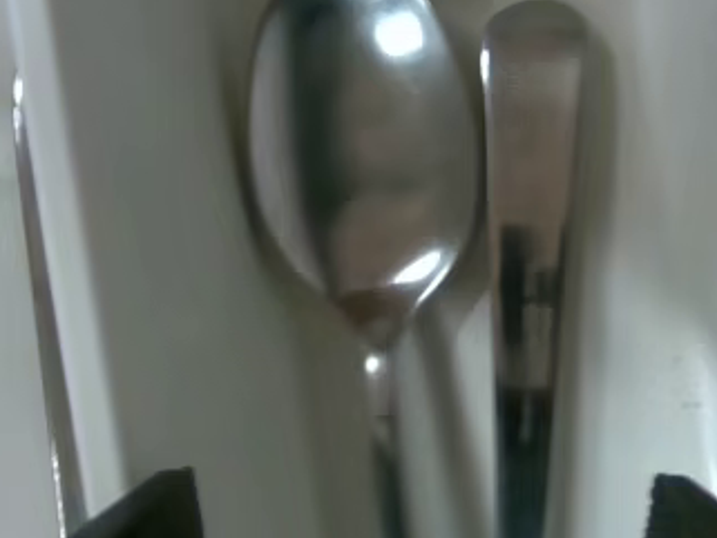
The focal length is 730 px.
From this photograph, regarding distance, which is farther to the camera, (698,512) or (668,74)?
(668,74)

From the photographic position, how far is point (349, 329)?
0.122m

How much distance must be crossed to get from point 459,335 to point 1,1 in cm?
11.0

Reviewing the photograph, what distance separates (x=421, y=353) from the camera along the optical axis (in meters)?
0.124

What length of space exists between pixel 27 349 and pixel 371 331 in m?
0.071

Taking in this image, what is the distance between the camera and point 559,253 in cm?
12.2

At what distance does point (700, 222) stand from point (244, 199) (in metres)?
0.077

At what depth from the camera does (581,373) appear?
4.96 inches

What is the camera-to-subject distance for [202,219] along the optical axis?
11.3 cm

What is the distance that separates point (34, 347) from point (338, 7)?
89 mm

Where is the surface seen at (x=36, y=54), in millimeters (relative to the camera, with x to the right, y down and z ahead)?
(-41, -28, 96)

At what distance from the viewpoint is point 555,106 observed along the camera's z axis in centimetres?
12.1

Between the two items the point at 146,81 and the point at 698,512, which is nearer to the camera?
the point at 698,512

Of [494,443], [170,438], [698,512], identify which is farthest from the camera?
[494,443]

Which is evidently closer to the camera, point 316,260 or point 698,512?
point 698,512

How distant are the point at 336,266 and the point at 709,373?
0.219 ft

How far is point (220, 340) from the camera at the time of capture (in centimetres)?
11.3

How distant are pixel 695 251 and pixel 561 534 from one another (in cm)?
5.5

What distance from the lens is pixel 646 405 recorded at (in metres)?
0.125

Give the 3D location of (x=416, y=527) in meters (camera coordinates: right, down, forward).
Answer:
(0.010, 0.045, 0.126)

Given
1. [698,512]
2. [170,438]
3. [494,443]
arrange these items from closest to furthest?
[698,512], [170,438], [494,443]

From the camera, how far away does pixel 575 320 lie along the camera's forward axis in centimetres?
12.6

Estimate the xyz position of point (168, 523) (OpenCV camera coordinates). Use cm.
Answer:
(-2.2, 3.0, 8.8)
